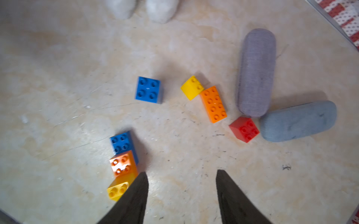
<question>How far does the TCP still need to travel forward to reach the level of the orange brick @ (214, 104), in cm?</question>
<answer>16.7cm or so.</answer>
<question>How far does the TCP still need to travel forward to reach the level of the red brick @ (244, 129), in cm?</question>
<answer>13.4cm or so.</answer>
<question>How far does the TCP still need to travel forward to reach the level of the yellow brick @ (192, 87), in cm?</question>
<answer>16.7cm or so.</answer>
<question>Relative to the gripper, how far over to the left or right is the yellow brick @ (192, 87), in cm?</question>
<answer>2.0cm to the right, roughly.</answer>
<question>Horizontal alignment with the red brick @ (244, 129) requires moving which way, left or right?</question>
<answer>The answer is right.</answer>
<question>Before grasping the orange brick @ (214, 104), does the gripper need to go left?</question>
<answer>No.</answer>
